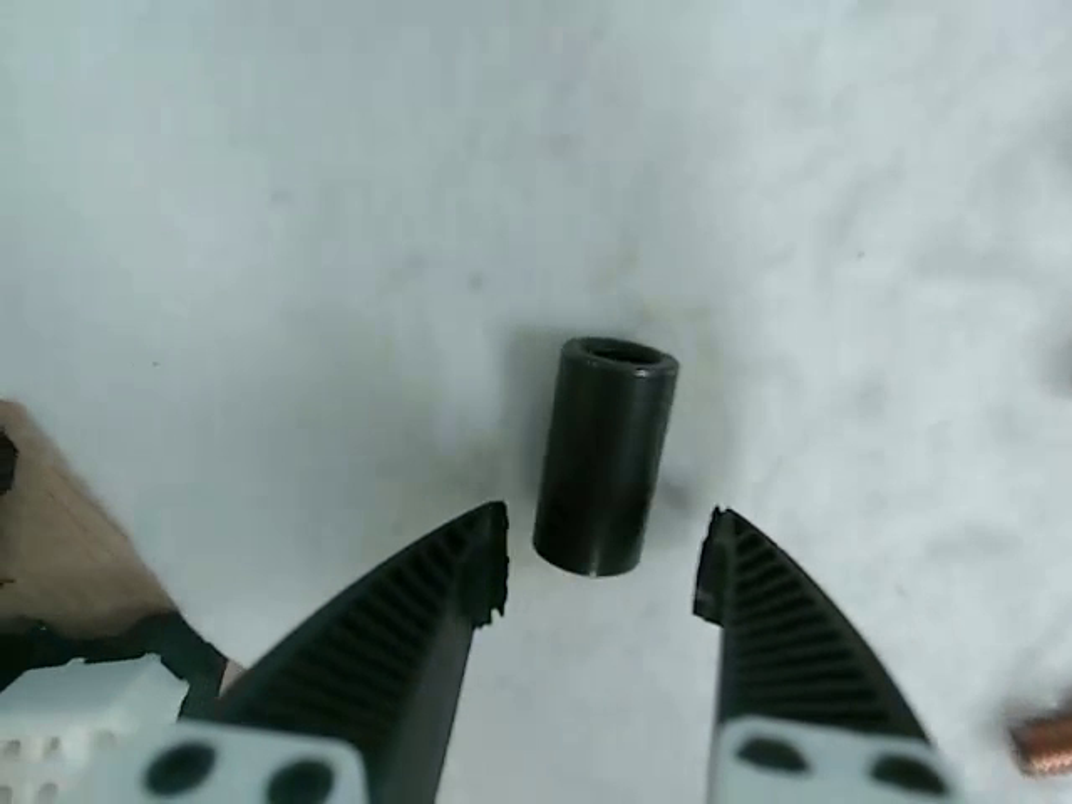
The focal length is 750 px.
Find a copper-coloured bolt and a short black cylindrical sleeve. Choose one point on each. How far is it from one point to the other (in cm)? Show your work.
Copper-coloured bolt: at (1041, 741), depth: about 12.6 cm
Short black cylindrical sleeve: at (607, 443), depth: about 10.8 cm
Difference across the image: about 9.0 cm
Depth difference = 12.6 - 10.8 = 1.8 cm
Straight-line distance = sqrt(difference across the image^2 + depth difference^2) = sqrt(9.0^2 + 1.8^2) = 9.2 cm
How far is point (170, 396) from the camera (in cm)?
12.6
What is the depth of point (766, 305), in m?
0.114
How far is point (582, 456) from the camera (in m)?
0.109
